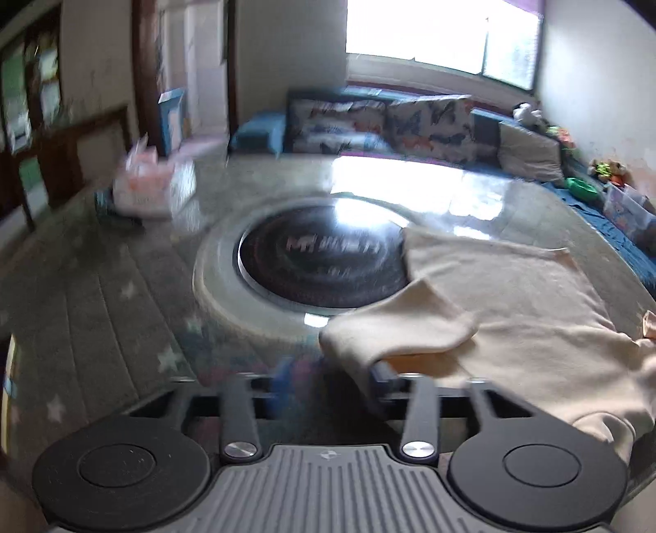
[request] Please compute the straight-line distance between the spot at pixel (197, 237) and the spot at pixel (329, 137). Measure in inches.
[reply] Roughly 56.1 inches.
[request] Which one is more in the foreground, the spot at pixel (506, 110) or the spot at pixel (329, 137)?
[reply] The spot at pixel (329, 137) is in front.
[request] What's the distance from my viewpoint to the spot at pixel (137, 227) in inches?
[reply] I'd say 13.3 inches.
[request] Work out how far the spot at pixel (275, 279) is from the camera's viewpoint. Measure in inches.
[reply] Estimated at 11.3 inches.
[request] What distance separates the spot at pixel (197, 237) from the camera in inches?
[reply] I'd estimate 12.8 inches.
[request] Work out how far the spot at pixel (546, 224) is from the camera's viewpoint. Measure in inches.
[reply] Somewhere near 17.3 inches.
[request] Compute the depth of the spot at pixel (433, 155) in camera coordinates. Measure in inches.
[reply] 67.9 inches or so.
